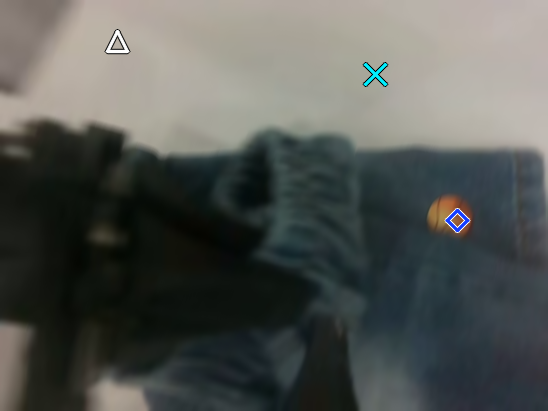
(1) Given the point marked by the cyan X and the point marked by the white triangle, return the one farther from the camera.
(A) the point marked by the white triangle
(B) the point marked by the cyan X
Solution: A
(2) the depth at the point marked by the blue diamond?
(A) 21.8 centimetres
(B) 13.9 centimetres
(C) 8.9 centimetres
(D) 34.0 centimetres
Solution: D
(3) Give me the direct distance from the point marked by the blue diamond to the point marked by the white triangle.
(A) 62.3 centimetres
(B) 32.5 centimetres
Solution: B
